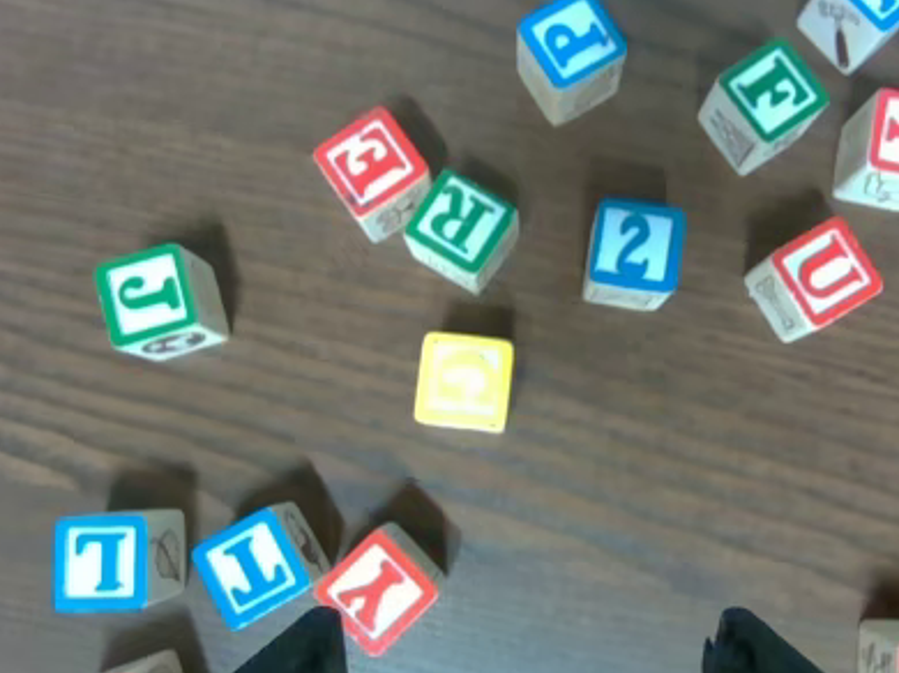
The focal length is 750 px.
<question>Was the camera aimed too far left to have the blue-lettered block at (x=637, y=240) centred?</question>
<answer>yes</answer>
<question>In standard pixel coordinates, does the blue-lettered block at (x=637, y=240) have a smaller x-coordinate than the blue-framed cube at (x=118, y=549)?</question>
<answer>no</answer>
<question>For a loop over y counting up from 0 in top-left-origin pixel coordinates, which is reached first, the blue-lettered block at (x=637, y=240) or the blue-framed cube at (x=118, y=549)?</question>
<answer>the blue-lettered block</answer>
<question>In a left-right flipped copy of this picture, which side would the yellow cube at (x=462, y=397) be on relative to the blue-framed cube at (x=118, y=549), left or right?</question>
<answer>left</answer>
